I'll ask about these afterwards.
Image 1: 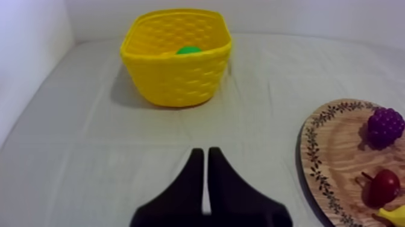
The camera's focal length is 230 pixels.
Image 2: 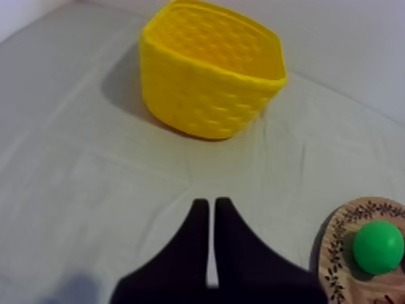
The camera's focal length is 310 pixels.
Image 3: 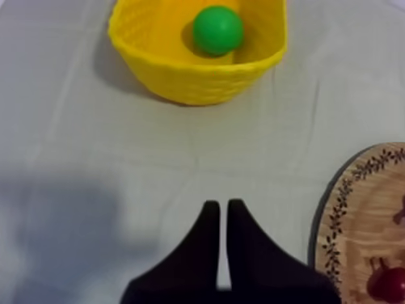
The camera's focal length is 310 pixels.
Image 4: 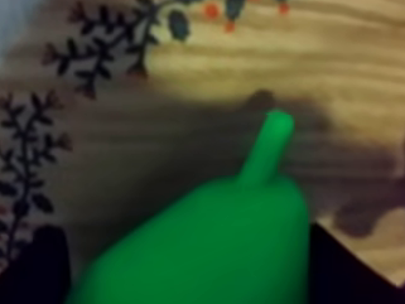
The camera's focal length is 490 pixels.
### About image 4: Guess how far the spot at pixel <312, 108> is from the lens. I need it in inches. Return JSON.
{"result_in": 5.3}

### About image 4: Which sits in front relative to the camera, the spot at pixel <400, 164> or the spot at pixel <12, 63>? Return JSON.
{"result": "spot at pixel <12, 63>"}

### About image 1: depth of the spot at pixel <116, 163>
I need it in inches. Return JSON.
{"result_in": 13.7}

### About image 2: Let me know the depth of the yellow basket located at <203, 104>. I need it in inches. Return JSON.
{"result_in": 15.0}

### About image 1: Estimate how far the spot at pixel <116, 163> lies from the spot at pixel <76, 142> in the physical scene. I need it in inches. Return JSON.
{"result_in": 4.1}

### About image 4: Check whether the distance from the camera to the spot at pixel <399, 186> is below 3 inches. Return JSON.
{"result": false}

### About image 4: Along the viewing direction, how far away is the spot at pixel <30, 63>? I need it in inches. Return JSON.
{"result_in": 4.7}

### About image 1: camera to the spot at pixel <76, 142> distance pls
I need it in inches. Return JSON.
{"result_in": 15.0}

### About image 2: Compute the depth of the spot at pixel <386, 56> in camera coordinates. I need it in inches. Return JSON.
{"result_in": 23.7}

